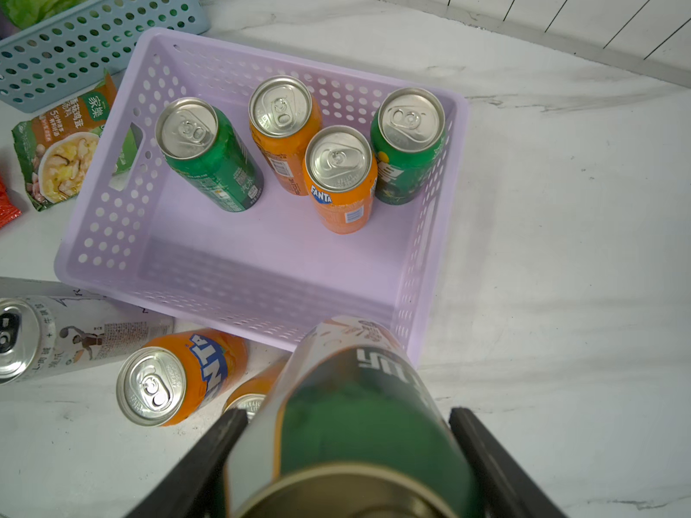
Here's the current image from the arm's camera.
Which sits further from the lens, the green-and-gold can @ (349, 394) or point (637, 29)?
Point (637, 29).
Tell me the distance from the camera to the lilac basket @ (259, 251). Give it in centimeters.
34.7 centimetres.
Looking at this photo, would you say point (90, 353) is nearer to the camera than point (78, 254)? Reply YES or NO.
YES.
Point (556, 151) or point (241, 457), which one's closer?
Point (241, 457).
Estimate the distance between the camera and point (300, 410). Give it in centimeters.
6.7 centimetres.
